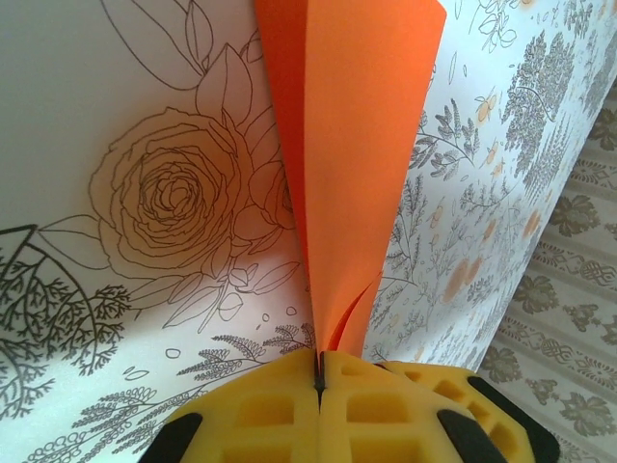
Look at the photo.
### What side-to-side motion aligns the claw with the orange paper seen at (x=359, y=57)?
1.2 cm right

### Give the up/down error between the gripper's forward axis and the orange paper seen at (x=359, y=57), measured in the wrist camera view.
7.0 cm up

### What's the approach-axis offset to the orange paper seen at (x=359, y=57) from the fingertips?
5.1 cm

